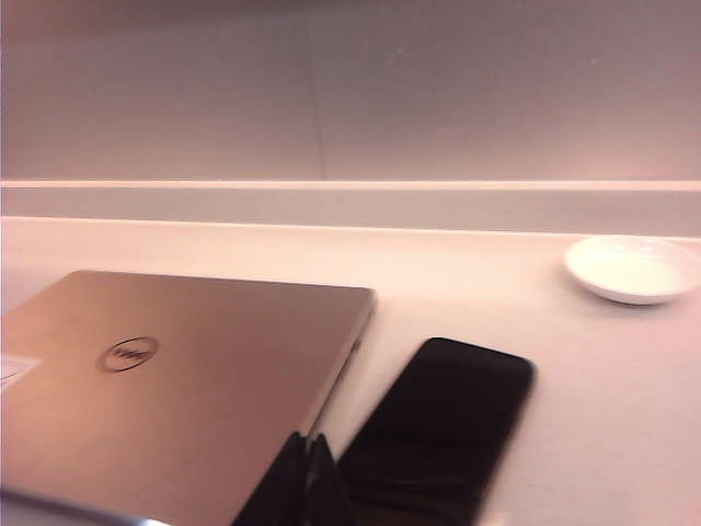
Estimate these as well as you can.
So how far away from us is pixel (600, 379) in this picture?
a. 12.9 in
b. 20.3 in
a
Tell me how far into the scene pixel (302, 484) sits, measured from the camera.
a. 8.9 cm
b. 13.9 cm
a
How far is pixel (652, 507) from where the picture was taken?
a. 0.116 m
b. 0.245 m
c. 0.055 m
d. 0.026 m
b
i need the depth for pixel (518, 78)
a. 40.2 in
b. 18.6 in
b
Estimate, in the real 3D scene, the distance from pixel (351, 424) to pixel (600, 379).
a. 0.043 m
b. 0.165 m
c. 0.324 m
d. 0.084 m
b
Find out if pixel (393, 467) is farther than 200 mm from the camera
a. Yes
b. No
a
